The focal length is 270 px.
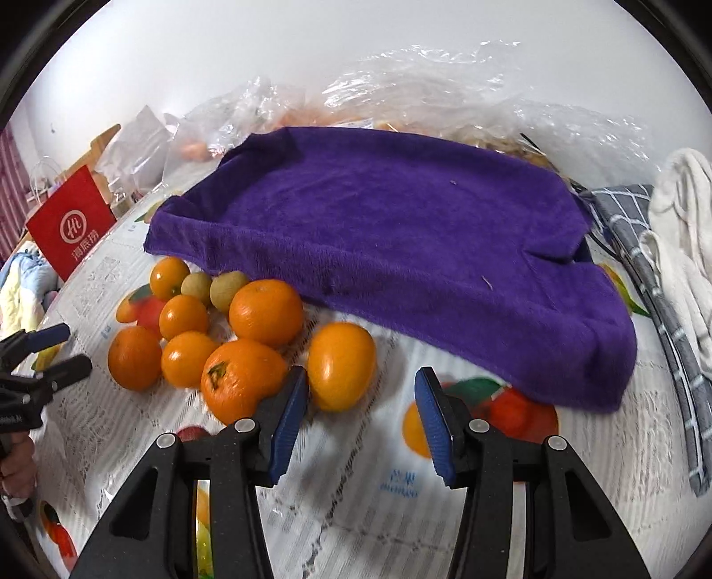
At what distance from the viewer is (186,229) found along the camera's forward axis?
171 mm

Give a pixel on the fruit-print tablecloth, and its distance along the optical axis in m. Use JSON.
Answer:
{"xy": [356, 512], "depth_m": 0.093}

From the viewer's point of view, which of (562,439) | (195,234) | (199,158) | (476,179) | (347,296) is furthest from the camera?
(199,158)

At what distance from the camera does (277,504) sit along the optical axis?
9.5cm

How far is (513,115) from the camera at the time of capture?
0.207 metres

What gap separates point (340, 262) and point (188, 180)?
0.331m

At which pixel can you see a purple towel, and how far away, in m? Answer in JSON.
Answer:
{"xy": [401, 232], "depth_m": 0.194}

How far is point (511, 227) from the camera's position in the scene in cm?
19.6

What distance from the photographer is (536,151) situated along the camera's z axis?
0.236m

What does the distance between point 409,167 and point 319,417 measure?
0.252 m

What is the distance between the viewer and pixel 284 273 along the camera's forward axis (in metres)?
0.152

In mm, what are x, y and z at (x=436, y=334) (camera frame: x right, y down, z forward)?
(38, 16, 135)

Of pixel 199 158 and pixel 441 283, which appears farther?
pixel 199 158

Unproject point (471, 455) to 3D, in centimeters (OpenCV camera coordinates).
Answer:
(3.1, 4.3, 6.4)

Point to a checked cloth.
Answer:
[632, 232]

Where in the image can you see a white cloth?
[681, 223]

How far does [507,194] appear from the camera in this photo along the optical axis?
0.737 feet

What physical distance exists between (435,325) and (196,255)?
0.180m

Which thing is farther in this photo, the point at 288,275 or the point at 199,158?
the point at 199,158

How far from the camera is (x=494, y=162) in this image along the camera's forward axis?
0.228 m

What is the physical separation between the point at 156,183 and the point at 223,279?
503 mm
